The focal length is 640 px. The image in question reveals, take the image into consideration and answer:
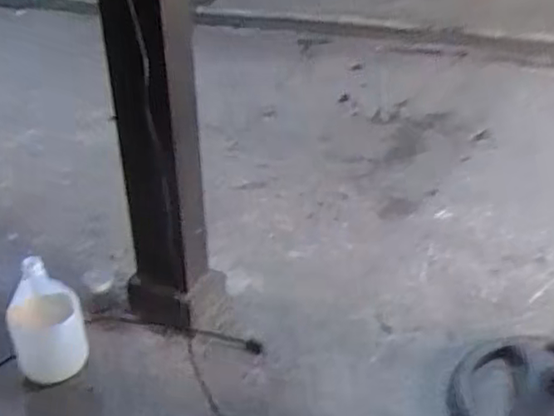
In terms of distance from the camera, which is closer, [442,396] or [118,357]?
[442,396]

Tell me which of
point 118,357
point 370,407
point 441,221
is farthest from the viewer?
point 441,221

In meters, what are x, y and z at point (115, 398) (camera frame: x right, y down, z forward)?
(-0.366, 0.431, 1.430)

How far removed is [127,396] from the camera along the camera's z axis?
143.9 cm

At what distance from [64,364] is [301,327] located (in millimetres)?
604

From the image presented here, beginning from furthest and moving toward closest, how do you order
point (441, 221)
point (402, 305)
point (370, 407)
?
1. point (441, 221)
2. point (402, 305)
3. point (370, 407)

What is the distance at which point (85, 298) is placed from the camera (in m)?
1.72

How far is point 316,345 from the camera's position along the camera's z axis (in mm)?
1631

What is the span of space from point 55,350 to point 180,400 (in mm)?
345

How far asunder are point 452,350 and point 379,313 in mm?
271

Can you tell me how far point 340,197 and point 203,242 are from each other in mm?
935

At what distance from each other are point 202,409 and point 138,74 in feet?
2.69

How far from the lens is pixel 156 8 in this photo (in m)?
1.53

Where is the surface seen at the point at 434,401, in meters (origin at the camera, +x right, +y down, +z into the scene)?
(0.343, 0.421, 1.416)

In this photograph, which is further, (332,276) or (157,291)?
(332,276)

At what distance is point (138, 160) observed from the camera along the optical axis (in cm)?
175.6

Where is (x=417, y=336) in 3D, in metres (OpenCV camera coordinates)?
(0.343, 0.315, 1.591)

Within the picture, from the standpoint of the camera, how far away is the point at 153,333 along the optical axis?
65.31 inches

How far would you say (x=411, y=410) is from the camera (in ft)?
4.61

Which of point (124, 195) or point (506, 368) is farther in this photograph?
point (124, 195)

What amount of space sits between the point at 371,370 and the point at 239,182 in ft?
4.43

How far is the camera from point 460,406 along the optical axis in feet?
4.58

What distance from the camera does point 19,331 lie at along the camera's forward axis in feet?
5.05
